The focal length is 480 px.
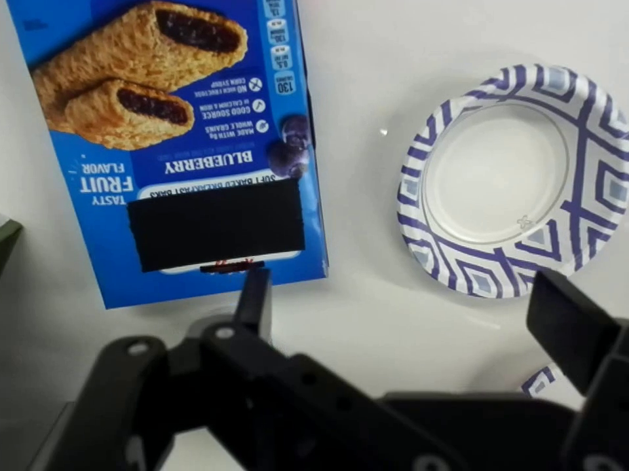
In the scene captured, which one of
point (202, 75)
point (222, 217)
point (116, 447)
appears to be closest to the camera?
point (116, 447)

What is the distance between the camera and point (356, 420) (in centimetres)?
8.0

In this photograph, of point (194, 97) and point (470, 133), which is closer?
point (194, 97)

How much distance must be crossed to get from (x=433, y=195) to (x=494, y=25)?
111 millimetres

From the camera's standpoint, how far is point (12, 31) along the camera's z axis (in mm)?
281

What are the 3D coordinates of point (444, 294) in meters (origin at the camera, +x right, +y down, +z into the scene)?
(0.098, 0.044, 0.363)

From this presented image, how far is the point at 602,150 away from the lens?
30.3cm

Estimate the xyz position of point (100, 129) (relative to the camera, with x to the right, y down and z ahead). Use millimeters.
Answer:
(-118, -58, 263)

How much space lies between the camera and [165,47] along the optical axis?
25.0cm

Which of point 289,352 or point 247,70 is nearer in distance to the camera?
point 247,70

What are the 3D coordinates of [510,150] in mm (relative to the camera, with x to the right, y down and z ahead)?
(131, -57, 323)

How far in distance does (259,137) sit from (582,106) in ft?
0.63

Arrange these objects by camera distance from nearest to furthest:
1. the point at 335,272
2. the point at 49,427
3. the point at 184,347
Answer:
the point at 184,347 < the point at 335,272 < the point at 49,427

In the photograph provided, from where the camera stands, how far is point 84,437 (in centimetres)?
8.2

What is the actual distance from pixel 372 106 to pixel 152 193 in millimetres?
147

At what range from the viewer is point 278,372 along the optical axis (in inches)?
3.65

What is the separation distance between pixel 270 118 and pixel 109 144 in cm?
9.1

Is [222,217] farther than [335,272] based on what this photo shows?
No

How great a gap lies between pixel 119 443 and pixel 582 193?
0.33 m

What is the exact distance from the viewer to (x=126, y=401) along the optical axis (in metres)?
0.09

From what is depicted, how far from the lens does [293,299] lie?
0.36 meters

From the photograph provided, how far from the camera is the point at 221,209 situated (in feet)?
0.93

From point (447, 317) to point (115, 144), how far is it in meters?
0.26
